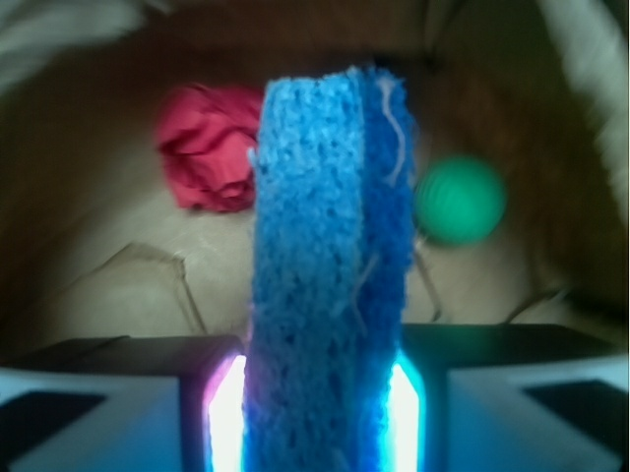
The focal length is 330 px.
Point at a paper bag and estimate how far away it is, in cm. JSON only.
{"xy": [59, 40], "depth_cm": 7.7}
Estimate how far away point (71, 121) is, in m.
0.109
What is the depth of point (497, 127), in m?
0.156
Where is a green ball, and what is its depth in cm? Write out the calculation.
Pixel: (460, 200)
Edge pixels: (461, 156), (461, 244)
Span in the image = 244 - 156 = 88 px
Real span ~ 3.9 cm
Distance from the camera = focal length * real span / span in the image = 330 * 3.9 / 88 = 14.6 cm
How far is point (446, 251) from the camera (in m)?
0.169
